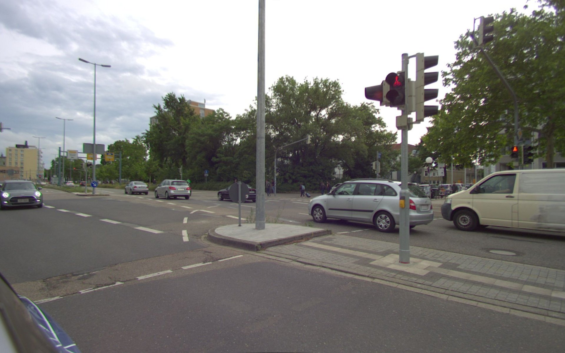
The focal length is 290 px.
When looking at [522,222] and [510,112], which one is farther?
[510,112]

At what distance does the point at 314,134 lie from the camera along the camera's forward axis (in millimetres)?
38788

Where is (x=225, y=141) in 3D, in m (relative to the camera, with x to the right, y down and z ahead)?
(-8.73, -5.59, 49.13)

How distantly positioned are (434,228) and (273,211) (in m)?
8.65

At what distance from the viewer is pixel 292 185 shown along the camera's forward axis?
39772 mm

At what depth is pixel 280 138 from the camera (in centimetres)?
3850

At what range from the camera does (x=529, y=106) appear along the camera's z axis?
14.7 m

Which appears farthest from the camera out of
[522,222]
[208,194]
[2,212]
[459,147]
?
[208,194]

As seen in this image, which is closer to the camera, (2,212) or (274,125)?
(2,212)

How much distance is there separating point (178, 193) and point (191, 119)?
40.6 m

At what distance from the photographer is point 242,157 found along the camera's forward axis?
42955 millimetres

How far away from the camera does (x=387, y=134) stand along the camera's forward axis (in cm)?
6177

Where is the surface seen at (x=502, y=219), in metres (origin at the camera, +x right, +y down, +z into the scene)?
(6.54, 1.24, 8.57)

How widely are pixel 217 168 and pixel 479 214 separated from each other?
44.5m

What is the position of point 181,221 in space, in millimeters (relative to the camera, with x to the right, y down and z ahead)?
(-3519, 1614, 10640)

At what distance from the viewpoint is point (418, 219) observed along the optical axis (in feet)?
25.1

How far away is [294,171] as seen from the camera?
129 feet

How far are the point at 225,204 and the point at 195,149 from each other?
26.3 meters

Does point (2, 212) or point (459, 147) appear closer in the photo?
point (2, 212)

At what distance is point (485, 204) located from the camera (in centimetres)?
889

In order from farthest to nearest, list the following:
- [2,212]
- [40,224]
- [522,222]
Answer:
[2,212] > [40,224] > [522,222]

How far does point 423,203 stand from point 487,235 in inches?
116

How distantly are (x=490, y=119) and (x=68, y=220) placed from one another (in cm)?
2475
